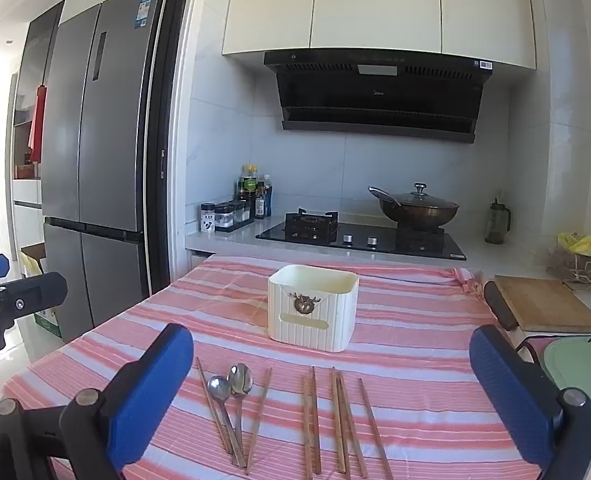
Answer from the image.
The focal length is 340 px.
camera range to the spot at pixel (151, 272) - 1.2 m
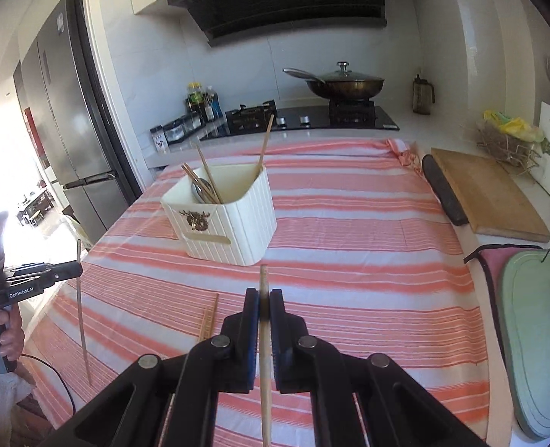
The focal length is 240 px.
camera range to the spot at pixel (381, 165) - 0.6 m
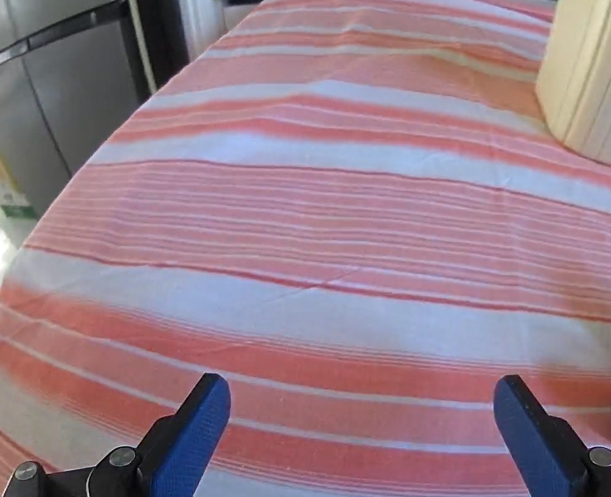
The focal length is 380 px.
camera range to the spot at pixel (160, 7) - 0.6 m
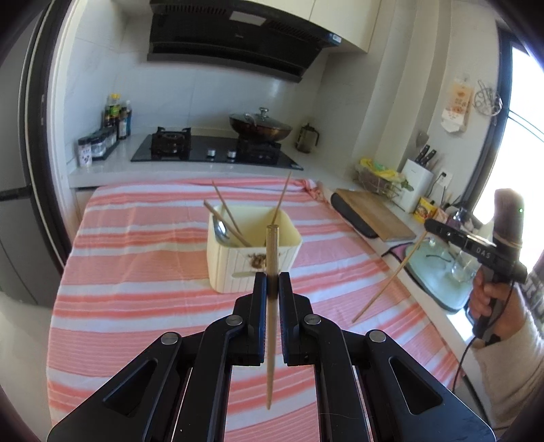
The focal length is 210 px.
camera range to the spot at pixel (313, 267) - 0.5 m
